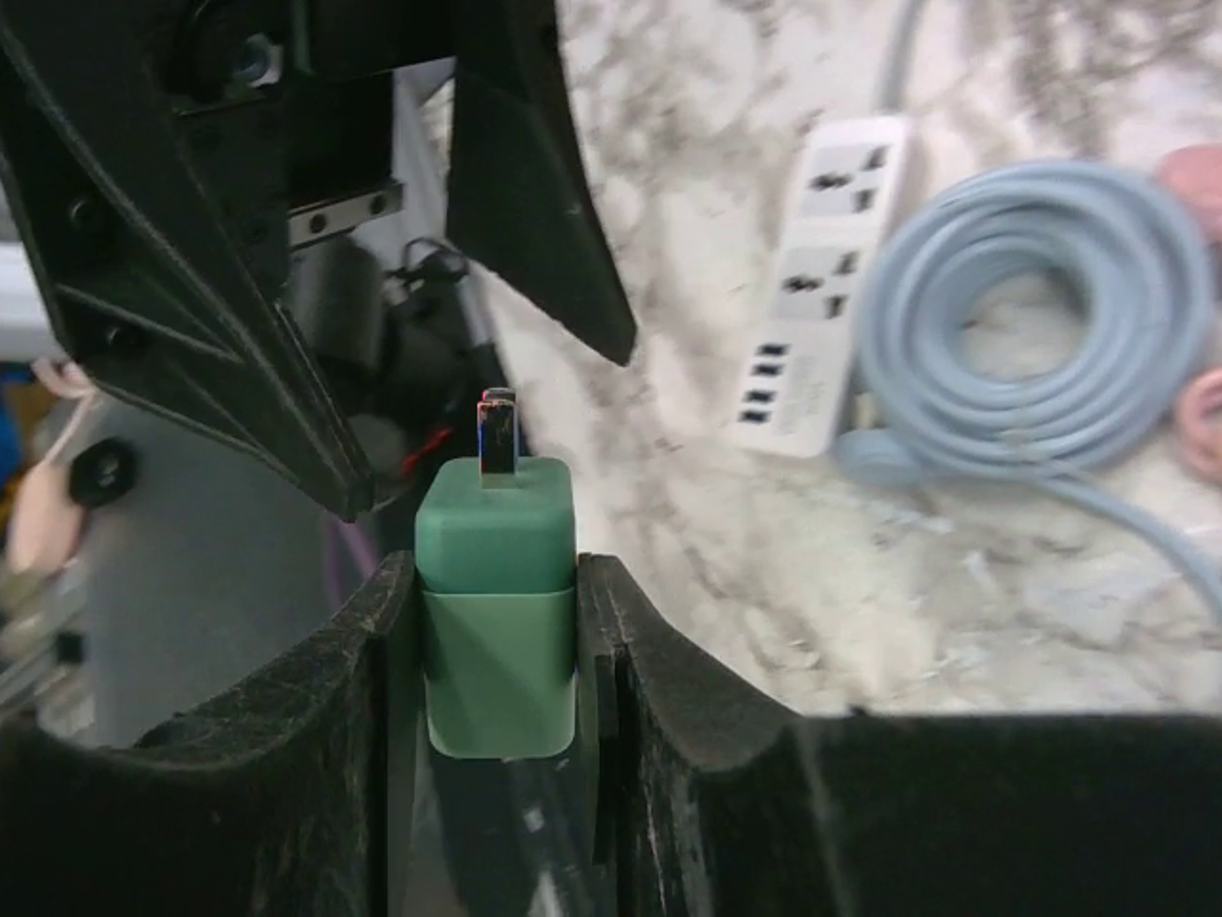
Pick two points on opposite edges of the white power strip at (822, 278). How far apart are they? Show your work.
True size ≈ 15.7 cm
Endpoints: (777, 454), (864, 117)
Size in the image = √((864 - 777)² + (454 - 117)²) = 348 px
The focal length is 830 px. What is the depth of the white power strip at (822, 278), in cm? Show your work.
Depth = focal length · true size / size in the image = 830 · 15.7 / 348 = 37.4 cm
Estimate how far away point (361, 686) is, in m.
0.09
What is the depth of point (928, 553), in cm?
33.7
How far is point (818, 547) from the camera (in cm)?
36.6
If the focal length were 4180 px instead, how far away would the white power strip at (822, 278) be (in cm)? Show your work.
Depth = focal length · true size / size in the image = 4180 · 15.7 / 348 = 188.6 cm
